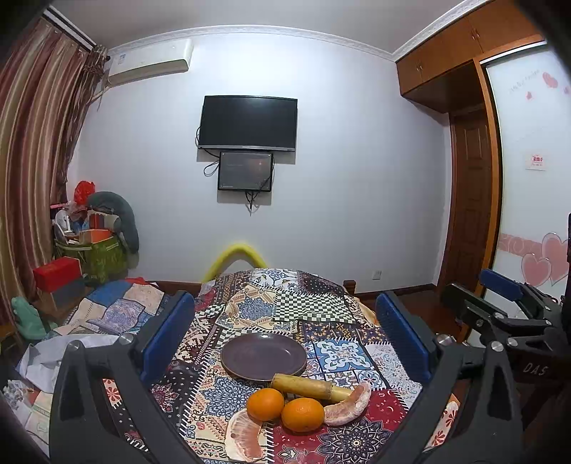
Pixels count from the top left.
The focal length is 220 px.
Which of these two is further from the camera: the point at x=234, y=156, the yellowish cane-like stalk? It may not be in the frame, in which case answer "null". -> point at x=234, y=156
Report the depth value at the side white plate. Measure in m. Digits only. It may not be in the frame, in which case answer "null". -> null
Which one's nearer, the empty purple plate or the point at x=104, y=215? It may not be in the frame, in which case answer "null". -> empty purple plate
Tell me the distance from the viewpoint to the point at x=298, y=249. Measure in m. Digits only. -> 1.77
